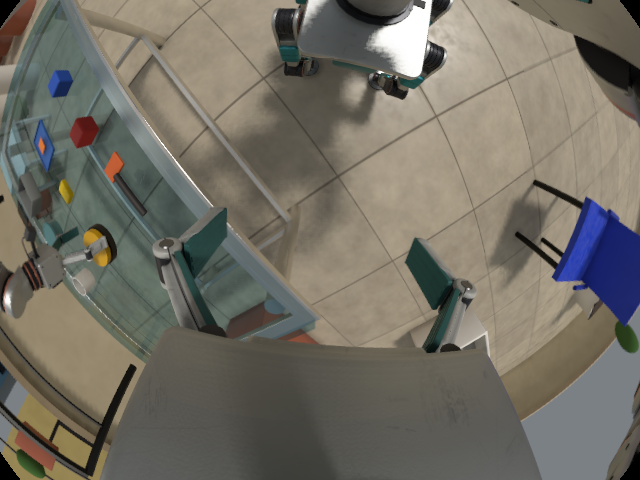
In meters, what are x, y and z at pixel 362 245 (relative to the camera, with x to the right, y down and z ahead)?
(0.237, 0.031, 1.273)

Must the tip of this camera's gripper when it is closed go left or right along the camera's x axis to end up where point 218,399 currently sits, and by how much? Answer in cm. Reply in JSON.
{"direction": "left", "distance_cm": 2.1}

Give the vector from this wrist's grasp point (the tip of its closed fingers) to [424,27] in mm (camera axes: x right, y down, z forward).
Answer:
(254, -516, 180)

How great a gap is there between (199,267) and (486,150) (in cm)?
143.2

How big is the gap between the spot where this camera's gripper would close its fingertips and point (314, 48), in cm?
48.3

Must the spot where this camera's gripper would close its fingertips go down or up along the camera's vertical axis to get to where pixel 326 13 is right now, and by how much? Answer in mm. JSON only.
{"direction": "up", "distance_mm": 516}

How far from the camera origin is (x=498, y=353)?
2035 millimetres

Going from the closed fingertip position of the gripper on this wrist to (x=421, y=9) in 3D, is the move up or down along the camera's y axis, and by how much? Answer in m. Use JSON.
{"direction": "up", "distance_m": 0.566}

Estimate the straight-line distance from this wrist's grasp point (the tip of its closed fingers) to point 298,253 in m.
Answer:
1.130

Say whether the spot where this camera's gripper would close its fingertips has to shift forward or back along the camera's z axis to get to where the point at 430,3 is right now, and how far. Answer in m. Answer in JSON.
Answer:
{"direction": "forward", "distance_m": 0.139}

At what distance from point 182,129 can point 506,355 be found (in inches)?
157.60

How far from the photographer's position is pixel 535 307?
1677 millimetres

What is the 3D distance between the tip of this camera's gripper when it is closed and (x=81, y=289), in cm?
81.0

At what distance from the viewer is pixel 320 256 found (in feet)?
4.277

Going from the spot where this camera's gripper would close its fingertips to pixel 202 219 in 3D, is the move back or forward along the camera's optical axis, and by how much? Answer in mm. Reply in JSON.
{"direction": "back", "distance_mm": 36}

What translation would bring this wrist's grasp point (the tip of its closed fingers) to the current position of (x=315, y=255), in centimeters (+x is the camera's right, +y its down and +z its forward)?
(-2.6, 9.0, 112.8)

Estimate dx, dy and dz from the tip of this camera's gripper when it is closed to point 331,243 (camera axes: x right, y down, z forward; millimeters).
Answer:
(62, 22, 1093)

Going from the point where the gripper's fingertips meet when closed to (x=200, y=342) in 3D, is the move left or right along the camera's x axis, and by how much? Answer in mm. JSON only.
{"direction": "left", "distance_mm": 29}

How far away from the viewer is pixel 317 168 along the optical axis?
1.072m

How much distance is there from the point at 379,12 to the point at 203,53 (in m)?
0.926
